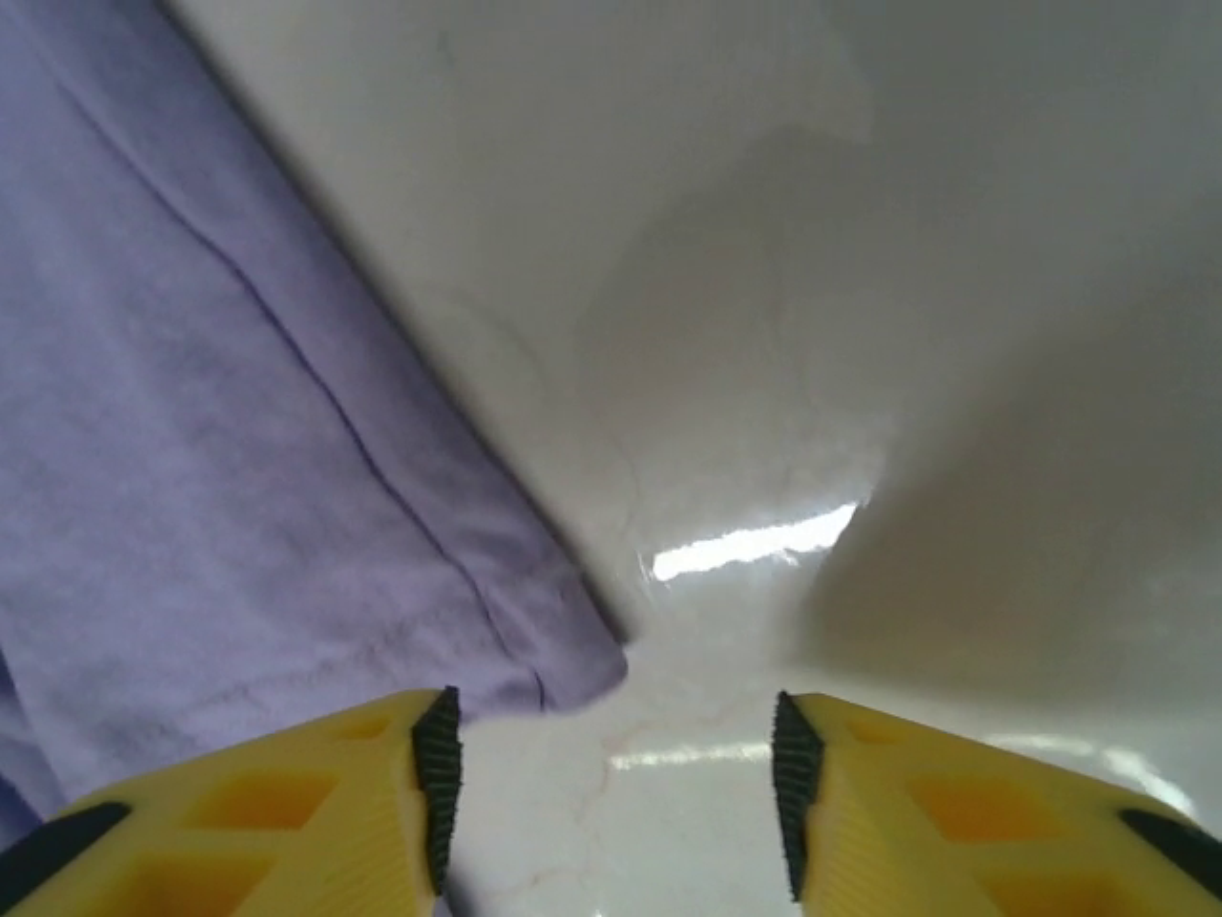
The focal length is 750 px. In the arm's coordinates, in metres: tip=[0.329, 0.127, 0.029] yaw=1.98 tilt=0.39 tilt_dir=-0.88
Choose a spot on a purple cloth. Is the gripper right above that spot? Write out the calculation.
Purple cloth: pixel (552, 658)
Going straight down, the gripper lands at: (654, 649)
Error right in the picture ≈ -0.015 m
Error up in the picture ≈ -0.008 m
Picture right, in the arm's axes = (cos(yaw), sin(yaw)) = (cos(1.98), sin(1.98)) = (-0.398, 0.917)
Picture up, in the arm's axes = (-sin(yaw), cos(yaw)) = (-0.917, -0.398)
Move = error right × picture right + error up × picture up = -0.015 × (-0.398, 0.917) + (-0.008) × (-0.917, -0.398) = (0.013, -0.011) m
Goal = tip + move = (0.329, 0.127) + (0.013, -0.011) = (0.342, 0.116) m
Length of the move = √(0.013² + (-0.011)²) = 0.017 m
Lined up (within 0.02 m)? 0.017 < 0.02, so yes
